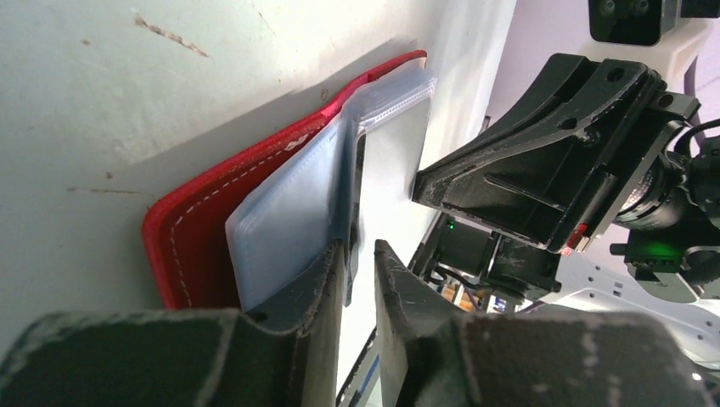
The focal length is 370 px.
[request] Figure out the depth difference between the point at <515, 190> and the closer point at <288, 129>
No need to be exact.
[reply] 9 centimeters
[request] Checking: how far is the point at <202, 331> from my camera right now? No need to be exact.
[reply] 3 centimeters
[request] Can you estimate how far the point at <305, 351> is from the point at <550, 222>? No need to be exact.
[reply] 18 centimeters
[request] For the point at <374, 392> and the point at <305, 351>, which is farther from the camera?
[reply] The point at <374, 392>
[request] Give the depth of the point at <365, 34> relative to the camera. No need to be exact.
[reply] 13 centimeters
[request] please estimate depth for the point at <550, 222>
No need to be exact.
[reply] 20 centimeters
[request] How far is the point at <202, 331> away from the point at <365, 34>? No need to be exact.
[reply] 12 centimeters
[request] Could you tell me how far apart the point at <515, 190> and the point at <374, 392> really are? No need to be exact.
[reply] 34 centimeters
